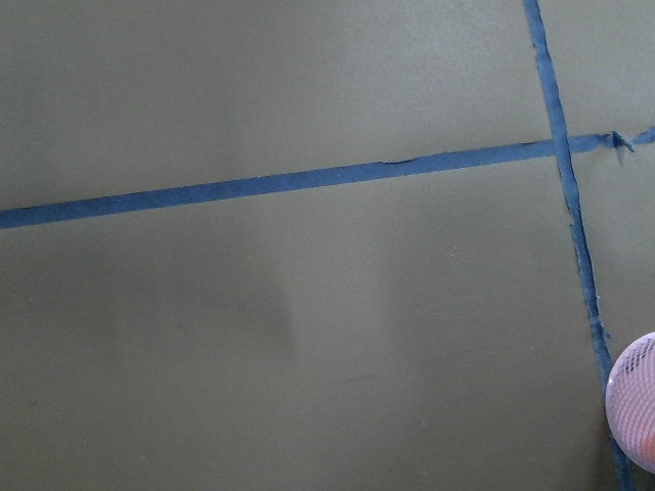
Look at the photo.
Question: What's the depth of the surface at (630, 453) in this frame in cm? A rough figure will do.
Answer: 26 cm

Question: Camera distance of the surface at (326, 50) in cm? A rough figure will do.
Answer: 28 cm

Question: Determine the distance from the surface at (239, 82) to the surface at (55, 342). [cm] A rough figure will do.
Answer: 17 cm

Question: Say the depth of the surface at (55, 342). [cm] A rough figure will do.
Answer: 25 cm

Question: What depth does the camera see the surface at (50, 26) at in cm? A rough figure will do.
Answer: 27 cm

